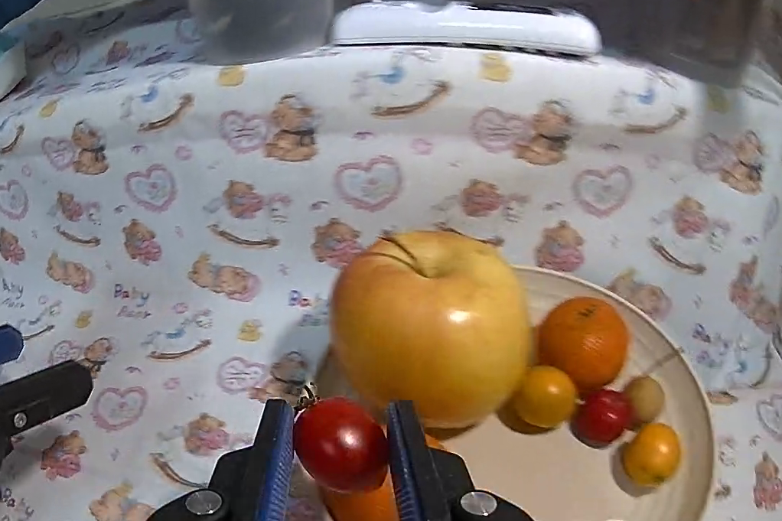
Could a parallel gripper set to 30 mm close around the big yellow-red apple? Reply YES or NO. NO
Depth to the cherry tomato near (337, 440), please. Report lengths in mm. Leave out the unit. 111
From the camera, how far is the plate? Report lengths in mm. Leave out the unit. 180
